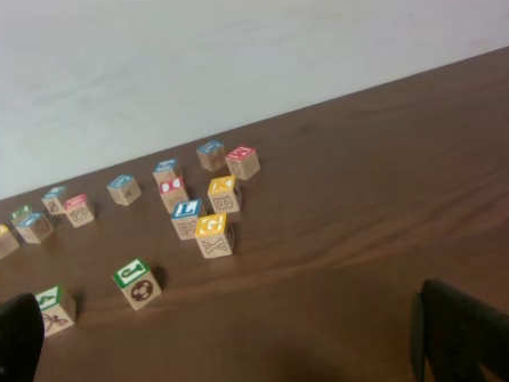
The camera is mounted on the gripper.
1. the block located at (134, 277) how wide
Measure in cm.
2.9
